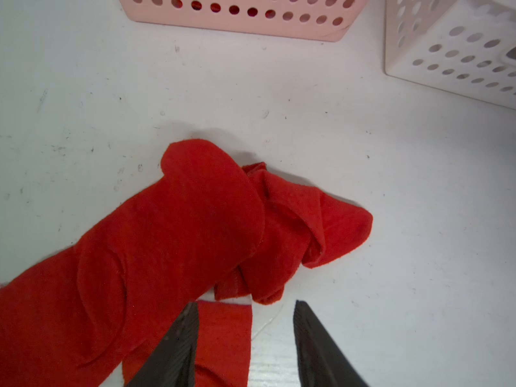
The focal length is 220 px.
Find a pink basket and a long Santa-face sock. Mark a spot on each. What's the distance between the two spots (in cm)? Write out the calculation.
Pink basket: pixel (308, 19), depth ≈ 18.4 cm
Long Santa-face sock: pixel (56, 328), depth ≈ 13.0 cm
Gap across the image ≈ 27.1 cm
Depth gap = 18.4 - 13.0 = 5.4 cm
Straight-line distance = sqrt(gap across the image^2 + depth gap^2) = sqrt(27.1^2 + 5.4^2) = 27.6 cm
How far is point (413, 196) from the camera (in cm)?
19.0
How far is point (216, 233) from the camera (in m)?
0.13
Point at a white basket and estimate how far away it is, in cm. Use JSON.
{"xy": [450, 42], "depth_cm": 16.2}
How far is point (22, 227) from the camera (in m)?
0.15
